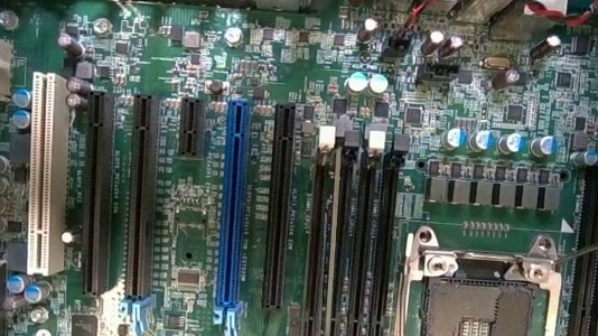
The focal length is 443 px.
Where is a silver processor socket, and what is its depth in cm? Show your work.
Pixel: (483, 325)
Edges: (401, 303), (556, 321)
Size in the image = √((556 − 401)² + (321 − 303)²) = 156 px
Physical size ≈ 7.4 cm
Distance from the camera = focal length × physical size ÷ size in the image = 443 × 7.4 ÷ 156 = 21.0 cm
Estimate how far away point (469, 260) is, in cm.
20.2
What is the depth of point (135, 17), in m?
0.192
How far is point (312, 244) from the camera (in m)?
0.198
